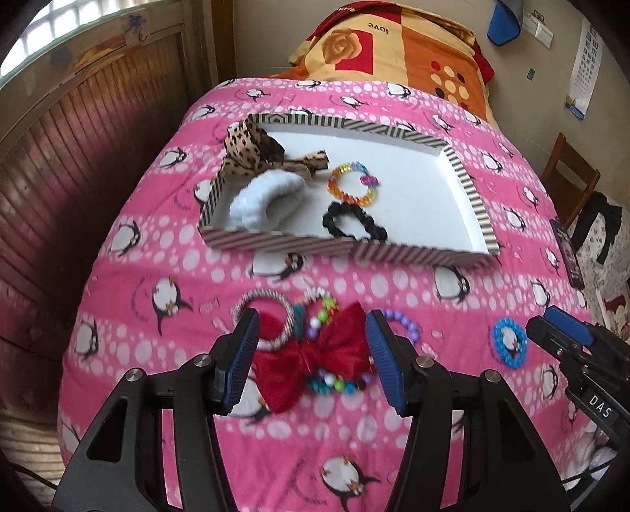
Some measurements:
distance camera to the surface at (423, 143) (centimeters): 34
the surface at (510, 283) distance to camera (centimeters): 25
3D distance between the surface at (283, 349) and the surface at (468, 192) (centimeters): 31
range to the surface at (283, 349) (centimeters): 18
farther one between the surface at (221, 245) and the surface at (416, 153): surface at (416, 153)
the surface at (423, 143) distance from the surface at (510, 283) (centimeters): 26
the surface at (468, 192) distance from lens (centimeters): 28
